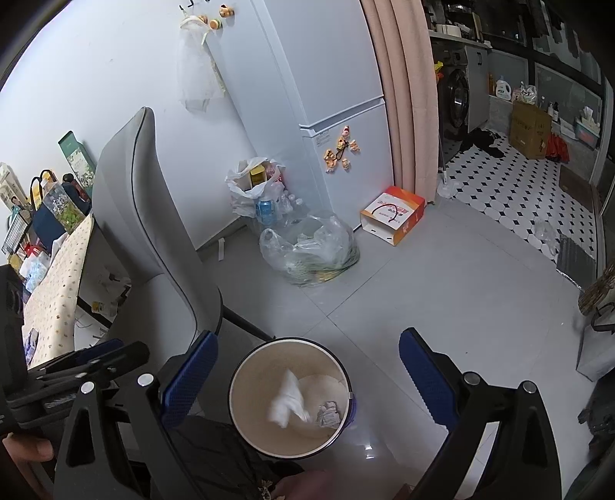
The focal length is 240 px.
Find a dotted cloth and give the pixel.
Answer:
(57, 281)

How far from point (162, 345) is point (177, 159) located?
2.914 ft

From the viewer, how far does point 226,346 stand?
92.6 cm

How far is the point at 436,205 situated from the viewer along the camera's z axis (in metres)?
1.103

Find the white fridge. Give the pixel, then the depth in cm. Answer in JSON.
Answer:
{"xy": [330, 96], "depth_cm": 65.8}

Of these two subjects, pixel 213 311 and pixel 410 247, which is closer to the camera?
pixel 213 311

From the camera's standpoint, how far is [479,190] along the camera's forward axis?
1084 millimetres

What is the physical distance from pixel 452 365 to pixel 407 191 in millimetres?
1162

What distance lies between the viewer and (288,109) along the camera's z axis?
681 millimetres

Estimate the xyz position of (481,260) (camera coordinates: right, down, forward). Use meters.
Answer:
(0.770, -0.015, 0.838)

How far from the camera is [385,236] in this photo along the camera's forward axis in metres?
1.041

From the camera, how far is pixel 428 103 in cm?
67.7

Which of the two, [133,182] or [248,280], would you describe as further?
[248,280]

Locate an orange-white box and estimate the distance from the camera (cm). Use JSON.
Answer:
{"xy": [392, 219], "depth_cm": 98.2}

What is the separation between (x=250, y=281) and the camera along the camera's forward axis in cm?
112.2

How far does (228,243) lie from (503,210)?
161.8cm

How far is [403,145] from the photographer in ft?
3.002

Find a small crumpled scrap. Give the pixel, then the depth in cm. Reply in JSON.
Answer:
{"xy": [326, 414], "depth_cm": 50.1}

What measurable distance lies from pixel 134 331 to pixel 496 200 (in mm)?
1758

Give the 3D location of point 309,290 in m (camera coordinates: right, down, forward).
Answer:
(0.007, 0.115, 1.006)

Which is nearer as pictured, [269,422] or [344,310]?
[269,422]
